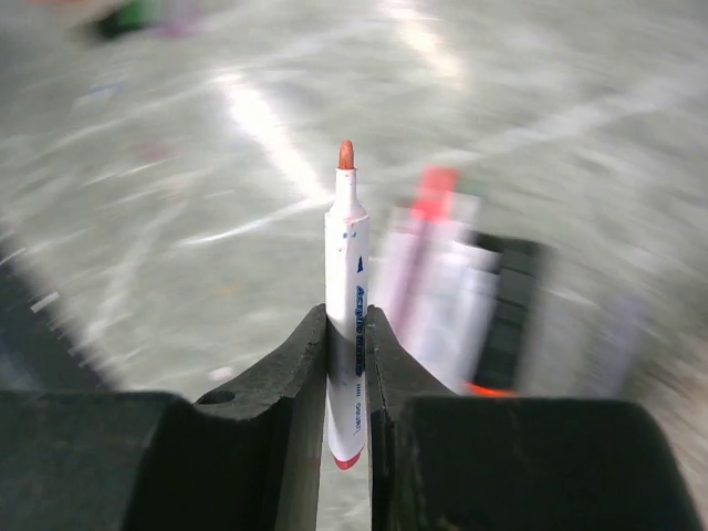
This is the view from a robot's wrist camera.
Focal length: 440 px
distance camera to the white pen located at <347, 277> (centimetres): 12.2
point <175, 134> distance from lens (centimetres): 24.4
depth at point <450, 120> (centimetres): 20.8
deeper object, point <17, 229> vs point <433, 159>: point <17, 229>
point <575, 253> range from camera (centimetres): 20.5
camera-to-point <691, 194> distance (centimetres): 18.9
3D dist point <691, 194> to the white pen located at <347, 277> (centimetres): 16.7
